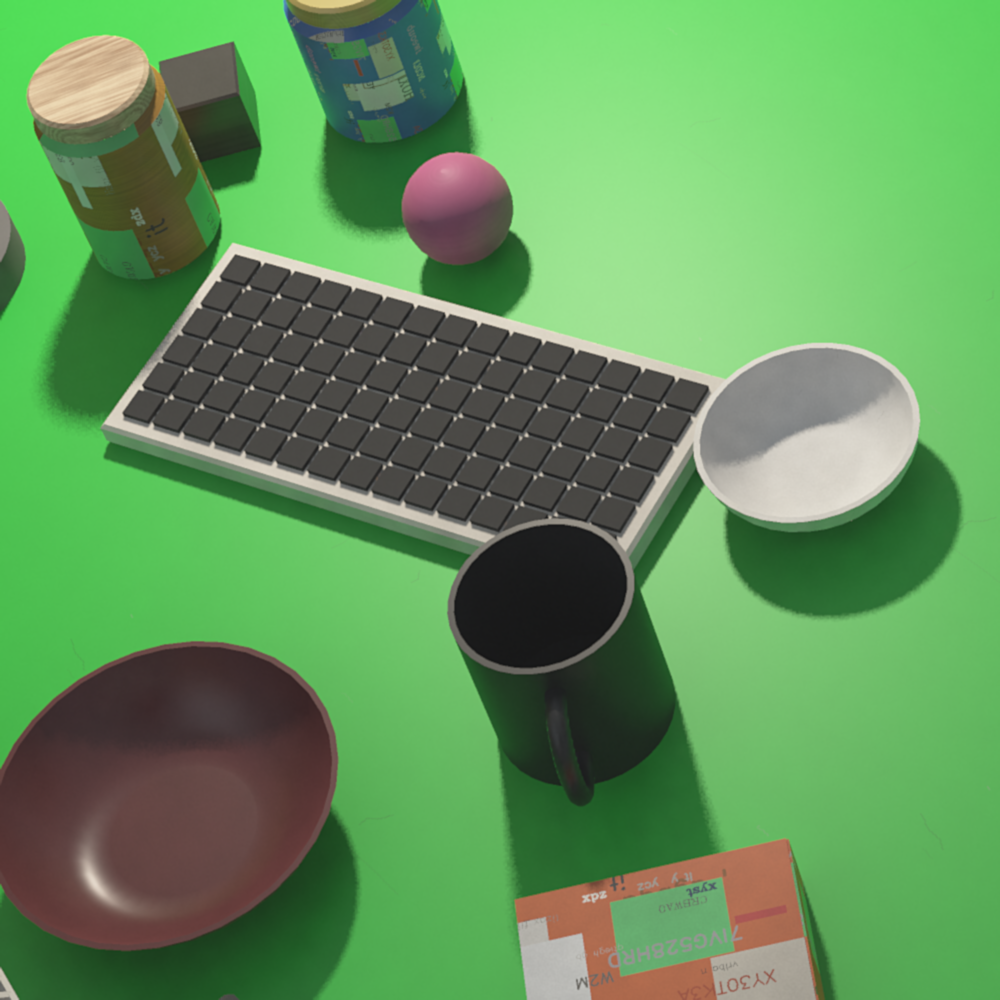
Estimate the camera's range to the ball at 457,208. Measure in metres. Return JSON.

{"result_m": 1.85}

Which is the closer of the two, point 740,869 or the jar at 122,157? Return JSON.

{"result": "point 740,869"}

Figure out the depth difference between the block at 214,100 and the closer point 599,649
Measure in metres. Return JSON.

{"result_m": 0.34}

